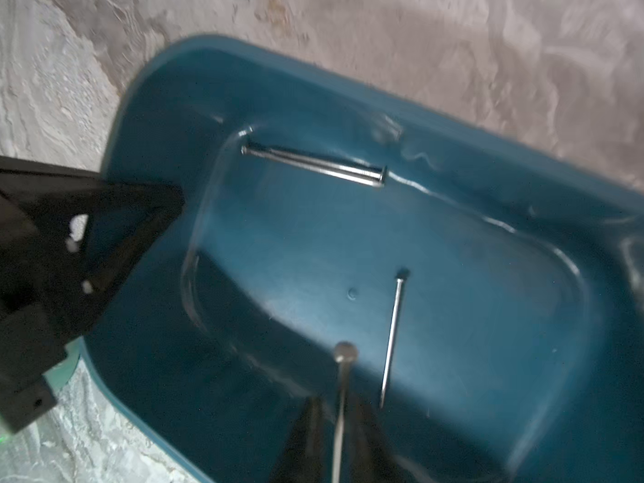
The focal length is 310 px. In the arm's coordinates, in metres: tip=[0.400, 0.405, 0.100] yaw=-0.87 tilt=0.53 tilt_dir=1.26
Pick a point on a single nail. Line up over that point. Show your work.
Single nail: at (392, 337)
Where the gripper would land: (387, 333)
Gap right in the image ≈ 0.002 m
Gap up in the image ≈ -0.002 m
Image right, in the arm's axes = (cos(yaw), sin(yaw)) = (cos(-0.87), sin(-0.87)) = (0.645, -0.764)
Image up, in the arm's axes = (-sin(yaw), cos(yaw)) = (0.764, 0.645)
Move = gap right × image right + gap up × image up = 0.002 × (0.645, -0.764) + (-0.002) × (0.764, 0.645) = (0.000, -0.003) m
Target = tip + move = (0.400, 0.405) + (0.000, -0.003) = (0.400, 0.402) m
Length of the move = √(0.000² + (-0.003)²) = 0.003 m
Lined up before the move (within 0.02 m)? 0.003 < 0.02, so yes
